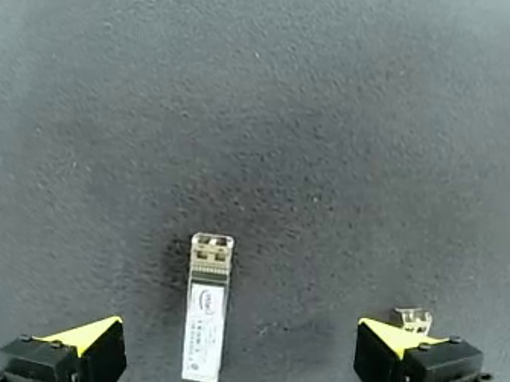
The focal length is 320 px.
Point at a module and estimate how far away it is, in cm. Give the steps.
Pixel: (206, 327)
Edges: (186, 306), (227, 310)
Apparent size = sqrt((227 - 186)^2 + (310 - 306)^2) = 41 px
Real size: about 1.4 cm
Distance = focal length * real size / apparent size = 320 * 1.4 / 41 = 10.9 cm
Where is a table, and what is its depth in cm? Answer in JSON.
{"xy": [346, 63], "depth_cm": 11.9}
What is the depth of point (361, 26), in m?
0.120
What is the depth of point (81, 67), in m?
0.119
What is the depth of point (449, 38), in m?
0.120
